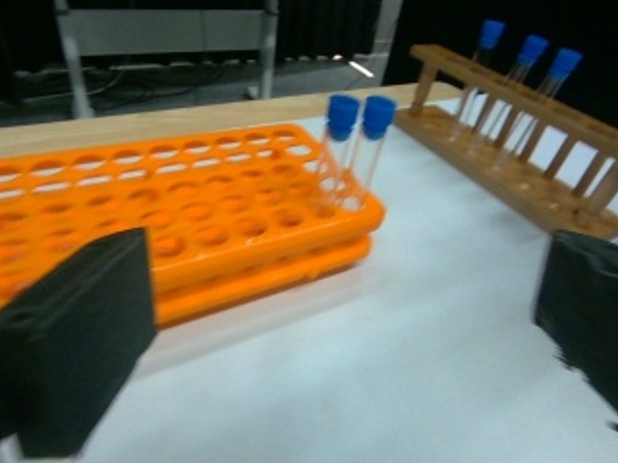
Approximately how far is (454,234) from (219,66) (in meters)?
2.15

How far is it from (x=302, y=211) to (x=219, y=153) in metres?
0.08

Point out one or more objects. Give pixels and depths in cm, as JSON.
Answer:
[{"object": "wooden rack", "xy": [533, 145], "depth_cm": 40.2}, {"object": "orange rack", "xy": [138, 211], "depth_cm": 22.6}]

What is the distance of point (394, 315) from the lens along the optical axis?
0.851ft

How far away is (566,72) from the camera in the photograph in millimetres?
327

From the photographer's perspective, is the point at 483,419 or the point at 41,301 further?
the point at 483,419

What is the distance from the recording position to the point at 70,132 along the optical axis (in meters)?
0.40

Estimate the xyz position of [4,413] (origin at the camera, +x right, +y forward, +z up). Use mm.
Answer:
(-43, 58, -26)

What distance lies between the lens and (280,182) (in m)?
0.27

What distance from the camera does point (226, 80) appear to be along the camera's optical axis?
6.859 feet

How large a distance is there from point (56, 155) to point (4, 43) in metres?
1.40

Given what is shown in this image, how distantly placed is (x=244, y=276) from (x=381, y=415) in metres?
0.10

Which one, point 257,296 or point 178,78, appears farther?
point 178,78

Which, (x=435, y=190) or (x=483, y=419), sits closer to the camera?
(x=483, y=419)

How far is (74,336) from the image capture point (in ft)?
0.21

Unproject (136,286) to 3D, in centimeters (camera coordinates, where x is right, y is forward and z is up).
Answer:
(-3.3, 8.1, -1.1)

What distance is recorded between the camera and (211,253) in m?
0.21

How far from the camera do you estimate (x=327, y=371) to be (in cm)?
22.3
